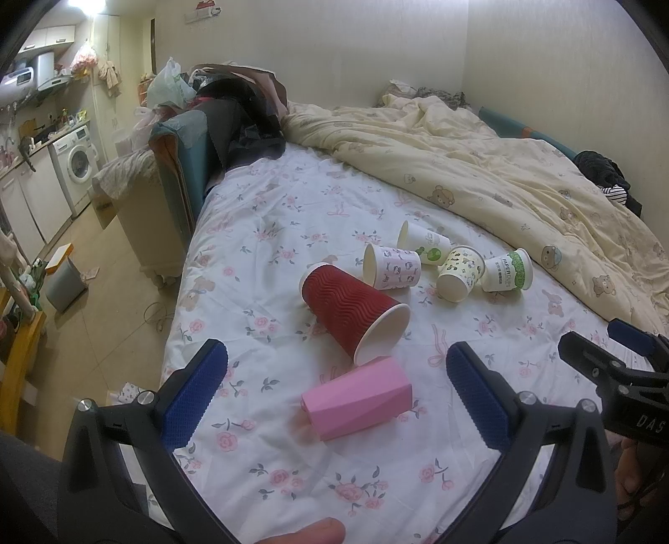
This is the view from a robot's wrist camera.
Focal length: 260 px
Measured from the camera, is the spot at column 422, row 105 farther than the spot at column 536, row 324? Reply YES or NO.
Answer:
YES
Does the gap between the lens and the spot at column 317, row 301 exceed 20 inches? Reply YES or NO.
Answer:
NO
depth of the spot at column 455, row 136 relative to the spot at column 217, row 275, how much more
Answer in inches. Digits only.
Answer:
21.5
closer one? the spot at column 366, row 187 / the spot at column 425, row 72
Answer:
spot at column 366, row 187
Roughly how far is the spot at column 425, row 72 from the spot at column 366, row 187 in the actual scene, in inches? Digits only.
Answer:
52.7
